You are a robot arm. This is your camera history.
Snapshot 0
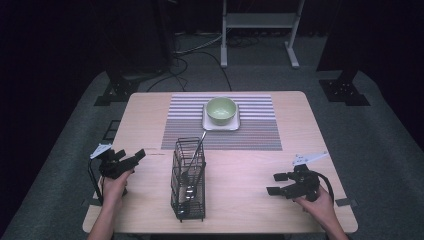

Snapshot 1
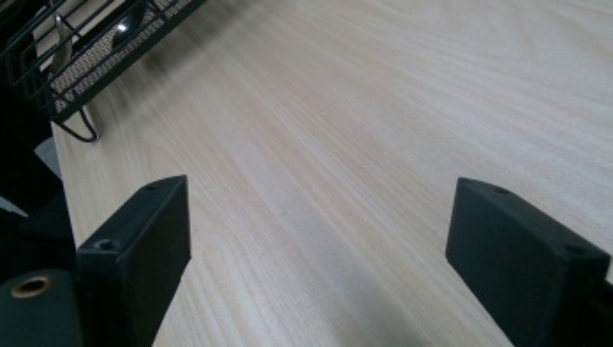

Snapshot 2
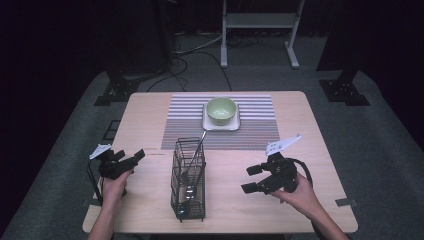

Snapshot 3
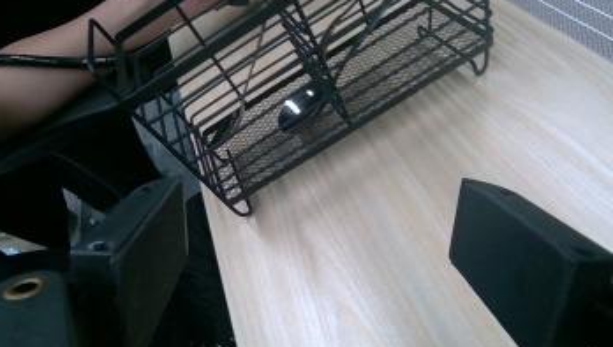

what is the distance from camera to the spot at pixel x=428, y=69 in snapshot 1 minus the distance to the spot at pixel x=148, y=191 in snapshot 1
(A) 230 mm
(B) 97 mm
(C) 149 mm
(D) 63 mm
B
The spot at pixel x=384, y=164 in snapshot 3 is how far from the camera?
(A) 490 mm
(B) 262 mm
B
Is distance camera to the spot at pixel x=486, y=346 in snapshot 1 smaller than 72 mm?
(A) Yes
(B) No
B
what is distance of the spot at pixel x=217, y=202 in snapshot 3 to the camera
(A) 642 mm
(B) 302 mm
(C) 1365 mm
B
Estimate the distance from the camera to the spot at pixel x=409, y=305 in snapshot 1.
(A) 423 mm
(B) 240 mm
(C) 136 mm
C
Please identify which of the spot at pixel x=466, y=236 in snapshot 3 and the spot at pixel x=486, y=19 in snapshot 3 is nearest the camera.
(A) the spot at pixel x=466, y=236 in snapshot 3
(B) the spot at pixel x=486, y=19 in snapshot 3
A
